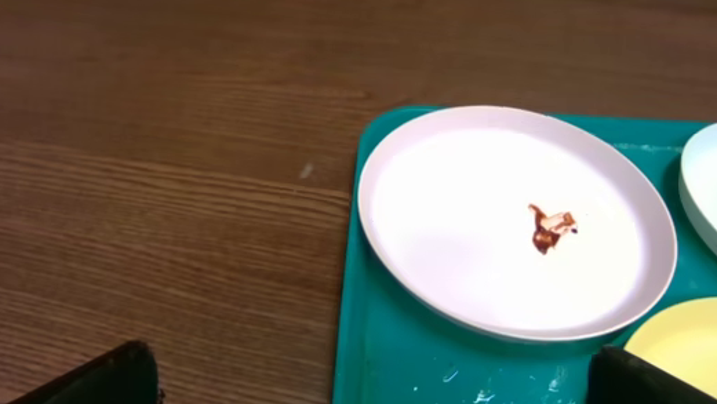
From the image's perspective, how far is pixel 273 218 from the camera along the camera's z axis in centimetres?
28.5

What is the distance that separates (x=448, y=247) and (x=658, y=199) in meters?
0.130

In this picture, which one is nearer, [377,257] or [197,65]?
[377,257]

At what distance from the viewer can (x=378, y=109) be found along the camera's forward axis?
1.200 feet

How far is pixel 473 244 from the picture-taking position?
10.39 inches

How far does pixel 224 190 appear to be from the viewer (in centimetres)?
30.3

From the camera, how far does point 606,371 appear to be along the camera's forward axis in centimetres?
8.7

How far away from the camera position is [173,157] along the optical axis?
0.324m

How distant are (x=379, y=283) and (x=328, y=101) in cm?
18.3

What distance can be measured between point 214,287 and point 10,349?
100 mm

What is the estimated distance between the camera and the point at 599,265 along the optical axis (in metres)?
0.251

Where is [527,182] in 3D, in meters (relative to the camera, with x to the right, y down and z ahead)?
(0.114, -0.013, 0.298)

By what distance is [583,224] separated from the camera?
27.2cm

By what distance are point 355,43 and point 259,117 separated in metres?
0.143

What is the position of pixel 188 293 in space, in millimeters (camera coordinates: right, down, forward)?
(-94, 50, 249)

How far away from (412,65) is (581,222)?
216mm

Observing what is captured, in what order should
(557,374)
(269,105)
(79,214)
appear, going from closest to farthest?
(557,374), (79,214), (269,105)

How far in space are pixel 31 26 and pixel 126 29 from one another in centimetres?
9.7

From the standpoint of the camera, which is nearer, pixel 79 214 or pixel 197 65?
pixel 79 214

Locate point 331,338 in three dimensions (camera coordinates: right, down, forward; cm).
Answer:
(-1.4, 7.0, 23.0)

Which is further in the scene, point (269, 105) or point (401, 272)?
point (269, 105)

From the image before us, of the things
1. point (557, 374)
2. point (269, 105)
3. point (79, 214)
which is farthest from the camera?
point (269, 105)

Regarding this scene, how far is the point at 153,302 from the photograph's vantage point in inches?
9.60
